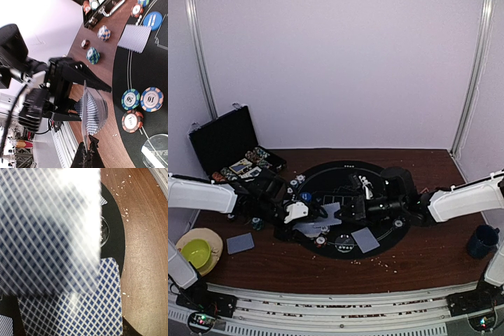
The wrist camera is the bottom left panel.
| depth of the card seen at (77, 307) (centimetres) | 6 |
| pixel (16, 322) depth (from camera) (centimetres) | 14 |
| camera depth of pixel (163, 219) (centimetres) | 18 |
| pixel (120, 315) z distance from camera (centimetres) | 6 |
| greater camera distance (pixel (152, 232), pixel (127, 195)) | pixel (127, 195) |
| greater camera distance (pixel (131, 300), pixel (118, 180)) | pixel (118, 180) |
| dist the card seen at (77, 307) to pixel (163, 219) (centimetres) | 21 |
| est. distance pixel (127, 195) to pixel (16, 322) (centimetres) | 30 |
